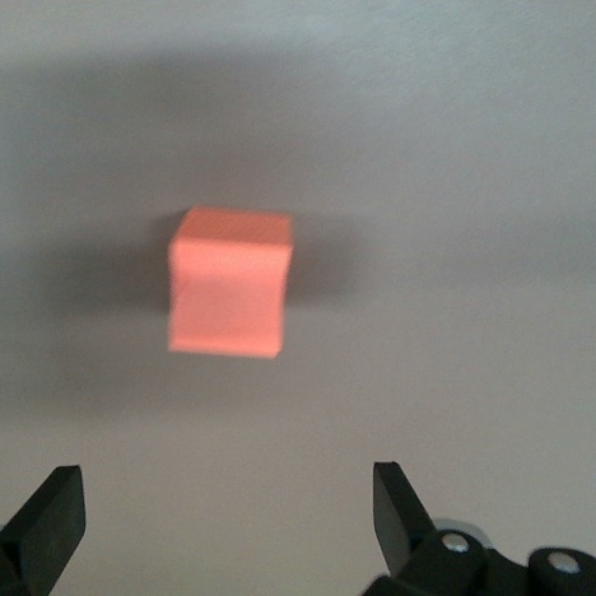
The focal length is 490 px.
gripper axis vs the orange block: inside 3 cm? Answer yes or no.
=> no
How far is it, along the gripper's heading, from the fingertips to the orange block?
=> around 10.4 cm
